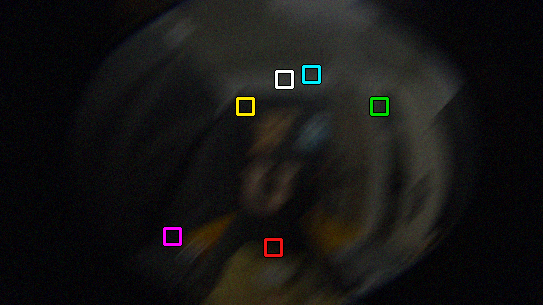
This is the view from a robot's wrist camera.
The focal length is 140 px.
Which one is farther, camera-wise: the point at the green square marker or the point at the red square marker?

The point at the red square marker.

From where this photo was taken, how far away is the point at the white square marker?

1180 millimetres.

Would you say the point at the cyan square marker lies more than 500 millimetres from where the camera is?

Yes.

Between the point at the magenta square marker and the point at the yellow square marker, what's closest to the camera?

The point at the magenta square marker.

